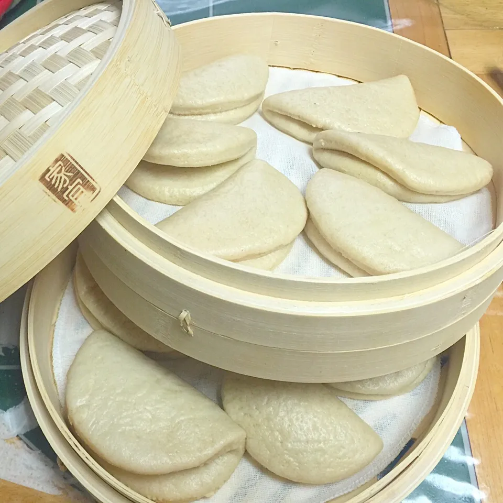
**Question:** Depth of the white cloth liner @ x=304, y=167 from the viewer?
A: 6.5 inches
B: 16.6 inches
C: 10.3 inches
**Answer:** B

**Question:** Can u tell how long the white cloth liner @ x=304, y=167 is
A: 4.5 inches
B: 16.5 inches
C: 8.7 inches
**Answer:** C

